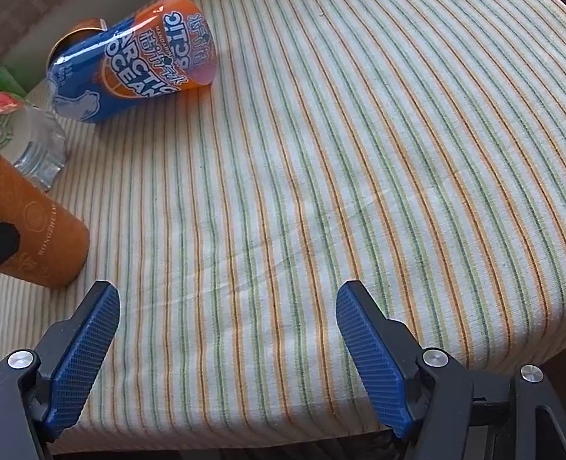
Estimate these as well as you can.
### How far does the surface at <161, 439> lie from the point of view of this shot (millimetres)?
About 152 millimetres from the camera.

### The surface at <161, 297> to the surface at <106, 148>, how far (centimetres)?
That's roughly 13.6 centimetres.

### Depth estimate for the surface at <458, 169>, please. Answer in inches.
Looks like 5.6 inches.

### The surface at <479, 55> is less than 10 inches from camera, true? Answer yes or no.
Yes

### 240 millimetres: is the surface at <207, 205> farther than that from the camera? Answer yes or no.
No

